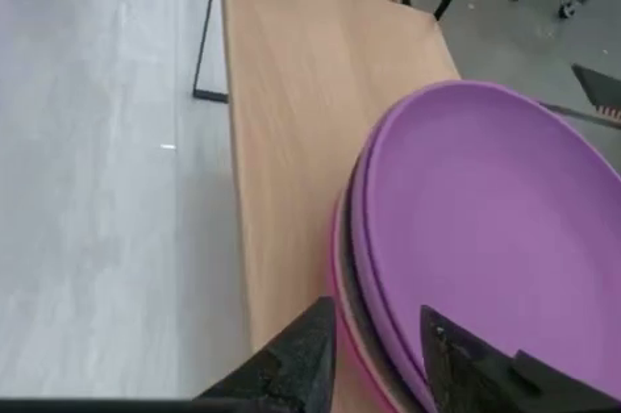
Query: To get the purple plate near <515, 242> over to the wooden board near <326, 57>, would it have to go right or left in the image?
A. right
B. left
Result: B. left
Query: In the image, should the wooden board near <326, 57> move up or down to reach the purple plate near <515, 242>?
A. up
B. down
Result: B. down
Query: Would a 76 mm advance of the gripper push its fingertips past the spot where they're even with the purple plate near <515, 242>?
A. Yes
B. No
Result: B. No
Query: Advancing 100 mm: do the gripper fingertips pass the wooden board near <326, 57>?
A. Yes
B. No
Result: B. No
